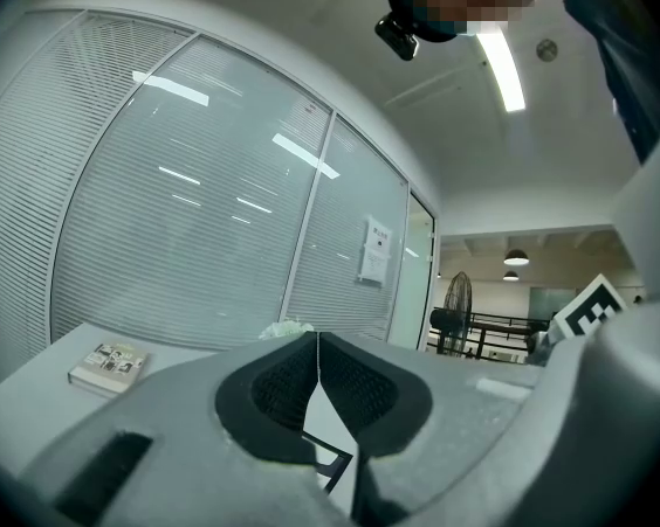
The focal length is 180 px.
Compute the depth of the point at [334, 305] in camera coordinates. Measure in inches.

roughly 43.6 in

depth of the point at [337, 166]
Measure in inches.

roughly 41.9 in

Compute the depth of the point at [365, 132] in camera coordinates. Measure in inches.

roughly 48.2 in

In terms of distance to the camera, which is greater: the point at [398, 233] or the point at [274, 171]?

the point at [398, 233]

Give me the depth of the point at [330, 198]. Measure in inches.

roughly 41.0 in

How far is the point at [236, 283] from where the picture was taken? Measure in inches.

roughly 28.8 in

